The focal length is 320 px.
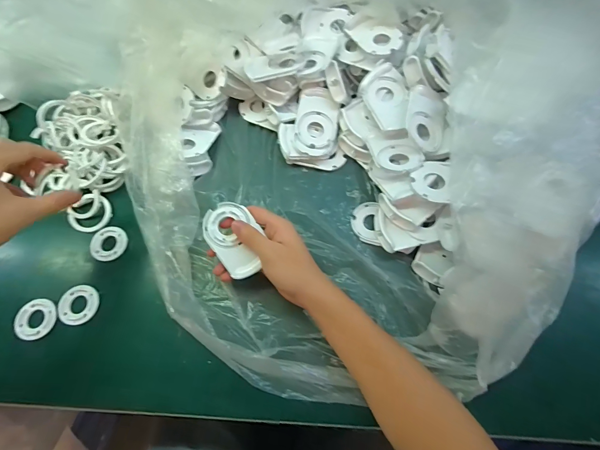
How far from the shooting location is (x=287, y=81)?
1.414ft

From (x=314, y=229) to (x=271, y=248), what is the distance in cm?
9.0

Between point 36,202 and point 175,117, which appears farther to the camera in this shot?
point 175,117

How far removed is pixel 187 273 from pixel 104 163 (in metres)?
0.19

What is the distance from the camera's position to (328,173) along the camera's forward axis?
45.0cm

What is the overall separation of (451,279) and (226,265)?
0.787 feet

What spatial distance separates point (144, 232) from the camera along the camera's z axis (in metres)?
0.37

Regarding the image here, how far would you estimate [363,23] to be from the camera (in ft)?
1.48

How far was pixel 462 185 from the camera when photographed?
0.32 m

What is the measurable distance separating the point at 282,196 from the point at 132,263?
0.21 meters

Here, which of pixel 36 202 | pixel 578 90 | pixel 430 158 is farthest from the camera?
pixel 430 158

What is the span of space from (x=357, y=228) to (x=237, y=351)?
0.677ft

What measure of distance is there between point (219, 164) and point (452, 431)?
1.286ft

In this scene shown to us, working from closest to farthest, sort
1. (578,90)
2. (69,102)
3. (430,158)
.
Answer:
1. (578,90)
2. (430,158)
3. (69,102)

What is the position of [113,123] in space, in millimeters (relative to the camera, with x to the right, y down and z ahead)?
(-254, -138, 421)

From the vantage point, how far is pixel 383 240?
40.1 centimetres

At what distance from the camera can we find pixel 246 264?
354 mm

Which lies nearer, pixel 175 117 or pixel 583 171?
pixel 583 171

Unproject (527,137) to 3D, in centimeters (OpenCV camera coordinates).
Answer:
(21.1, -8.2, 30.7)

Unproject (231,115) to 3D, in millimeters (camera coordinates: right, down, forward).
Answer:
(-105, -166, 476)

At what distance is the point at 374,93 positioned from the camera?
42.5 centimetres

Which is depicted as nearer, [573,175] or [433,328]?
[573,175]

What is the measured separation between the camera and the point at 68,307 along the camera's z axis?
36.7 cm
